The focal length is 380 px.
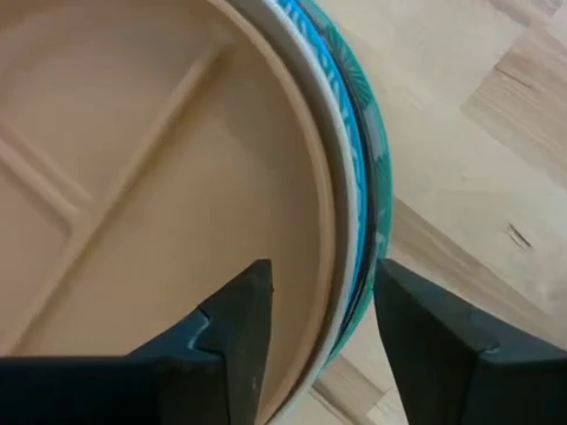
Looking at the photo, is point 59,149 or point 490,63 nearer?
point 490,63

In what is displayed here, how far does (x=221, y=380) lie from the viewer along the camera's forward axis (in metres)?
0.057

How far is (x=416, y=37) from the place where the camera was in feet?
0.511

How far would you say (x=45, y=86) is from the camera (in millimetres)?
180

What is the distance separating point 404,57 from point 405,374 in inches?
5.01

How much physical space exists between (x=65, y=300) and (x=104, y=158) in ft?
0.231

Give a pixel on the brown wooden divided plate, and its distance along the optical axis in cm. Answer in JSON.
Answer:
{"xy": [100, 177], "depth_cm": 18.2}

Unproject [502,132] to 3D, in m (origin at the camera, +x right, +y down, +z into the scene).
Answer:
(0.089, -0.032, 0.151)

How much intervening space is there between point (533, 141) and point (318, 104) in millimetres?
91

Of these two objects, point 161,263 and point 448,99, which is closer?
point 448,99

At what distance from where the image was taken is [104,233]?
0.183 m

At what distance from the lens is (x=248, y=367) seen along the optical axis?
0.074m

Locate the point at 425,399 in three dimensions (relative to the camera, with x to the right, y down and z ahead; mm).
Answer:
(28, 37, 75)

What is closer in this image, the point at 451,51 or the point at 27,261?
the point at 451,51

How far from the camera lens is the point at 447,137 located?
6.15 inches

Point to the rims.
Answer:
(325, 325)

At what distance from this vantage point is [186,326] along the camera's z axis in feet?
0.222

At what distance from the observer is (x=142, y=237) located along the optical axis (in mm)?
178
